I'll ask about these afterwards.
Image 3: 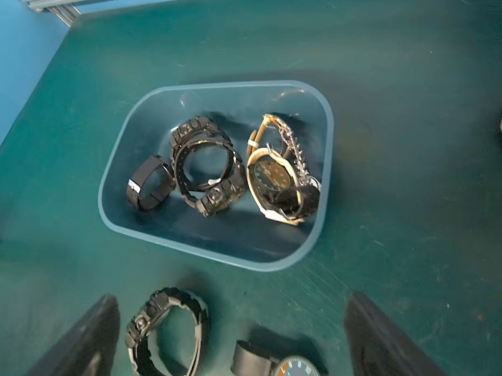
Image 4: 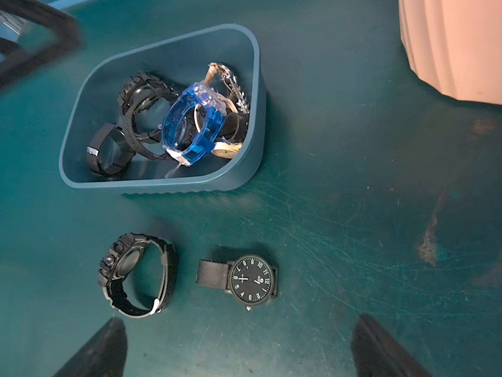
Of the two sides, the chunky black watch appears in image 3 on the left.
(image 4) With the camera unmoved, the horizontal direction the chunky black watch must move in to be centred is right.
